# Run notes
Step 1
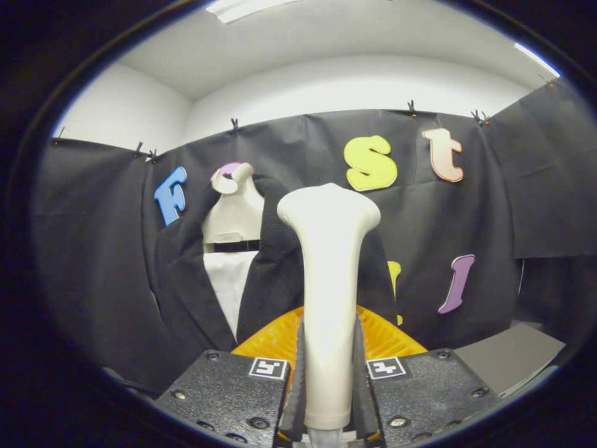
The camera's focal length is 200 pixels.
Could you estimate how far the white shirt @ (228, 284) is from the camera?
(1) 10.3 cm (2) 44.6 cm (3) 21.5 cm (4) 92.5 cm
(3)
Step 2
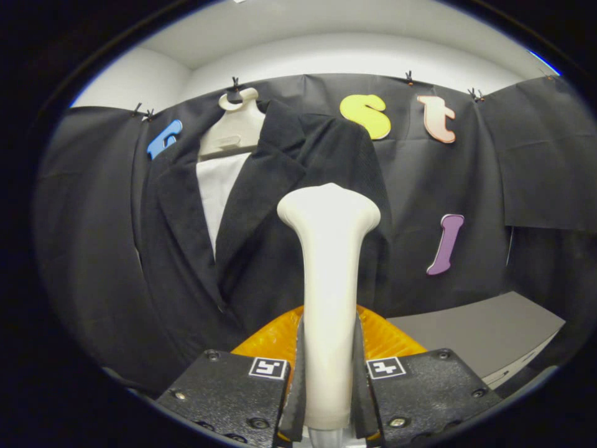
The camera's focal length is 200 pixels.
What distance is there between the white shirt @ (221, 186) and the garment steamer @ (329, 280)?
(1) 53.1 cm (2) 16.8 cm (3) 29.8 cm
(2)
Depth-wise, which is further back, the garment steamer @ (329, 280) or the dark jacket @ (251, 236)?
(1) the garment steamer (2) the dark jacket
(2)
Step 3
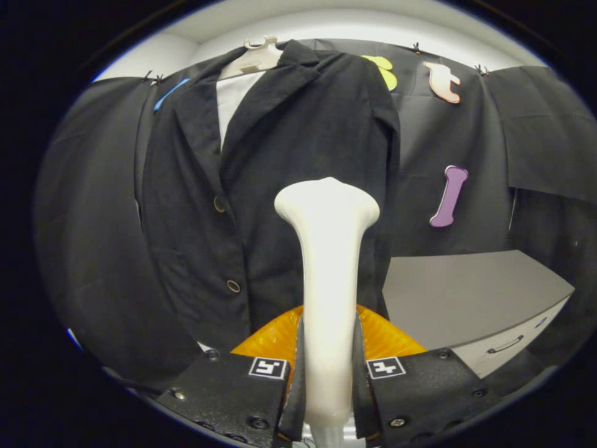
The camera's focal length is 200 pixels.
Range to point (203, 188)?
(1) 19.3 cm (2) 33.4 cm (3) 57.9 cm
(1)
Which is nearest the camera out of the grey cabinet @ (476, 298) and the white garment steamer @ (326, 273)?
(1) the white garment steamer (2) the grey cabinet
(1)
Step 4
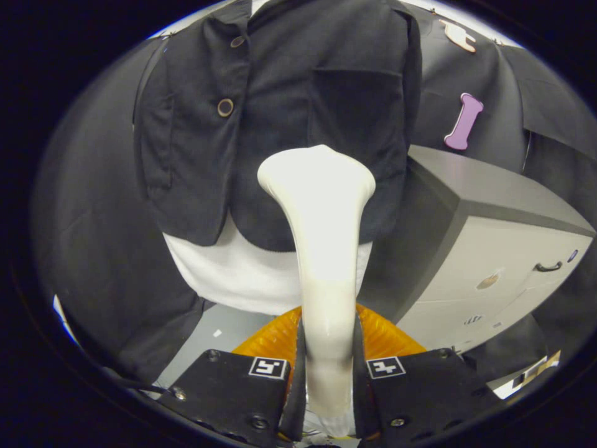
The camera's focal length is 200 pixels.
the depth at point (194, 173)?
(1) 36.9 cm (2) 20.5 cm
(2)
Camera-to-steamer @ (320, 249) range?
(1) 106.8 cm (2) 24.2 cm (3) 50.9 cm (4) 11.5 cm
(4)
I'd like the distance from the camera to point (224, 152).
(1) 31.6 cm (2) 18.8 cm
(2)
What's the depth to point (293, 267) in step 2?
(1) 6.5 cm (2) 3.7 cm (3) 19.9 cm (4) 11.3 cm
(3)
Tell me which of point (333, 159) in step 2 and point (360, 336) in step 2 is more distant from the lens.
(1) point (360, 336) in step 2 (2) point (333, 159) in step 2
(2)
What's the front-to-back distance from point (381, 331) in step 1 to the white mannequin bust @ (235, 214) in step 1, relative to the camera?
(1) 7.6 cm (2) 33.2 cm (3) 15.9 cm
(3)
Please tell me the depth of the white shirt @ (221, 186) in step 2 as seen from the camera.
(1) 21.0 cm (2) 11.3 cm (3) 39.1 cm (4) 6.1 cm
(1)
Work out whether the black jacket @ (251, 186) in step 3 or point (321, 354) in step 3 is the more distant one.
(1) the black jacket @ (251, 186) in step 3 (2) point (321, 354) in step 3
(1)
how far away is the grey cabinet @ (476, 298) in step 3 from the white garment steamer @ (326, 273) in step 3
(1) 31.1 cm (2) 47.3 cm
(1)
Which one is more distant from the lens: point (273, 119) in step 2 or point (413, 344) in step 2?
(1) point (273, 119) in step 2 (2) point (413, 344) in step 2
(1)
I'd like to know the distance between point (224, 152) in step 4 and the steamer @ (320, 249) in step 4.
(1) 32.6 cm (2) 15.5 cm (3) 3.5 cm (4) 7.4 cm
(2)
